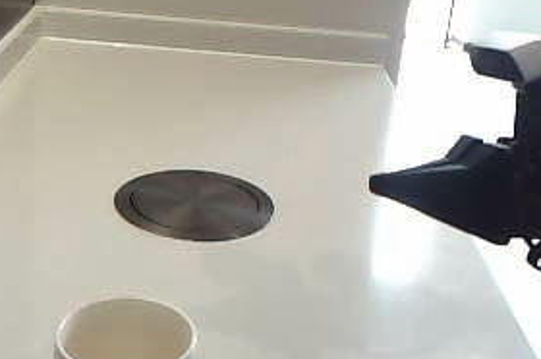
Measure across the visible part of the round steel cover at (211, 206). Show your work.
Physical size ≈ 16.3 cm
Endpoints: (114, 206), (273, 206)
Apparent size = 273 - 114 = 159 px
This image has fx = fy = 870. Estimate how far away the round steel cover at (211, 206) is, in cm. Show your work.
Distance = focal length · physical size / apparent size = 870 · 16.3 / 159 = 89.2 cm
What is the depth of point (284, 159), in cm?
102.8
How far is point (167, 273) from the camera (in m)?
0.770
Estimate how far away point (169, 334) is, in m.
0.565
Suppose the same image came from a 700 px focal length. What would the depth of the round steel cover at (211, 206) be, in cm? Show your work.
Distance = focal length · physical size / apparent size = 700 · 16.3 / 159 = 71.8 cm
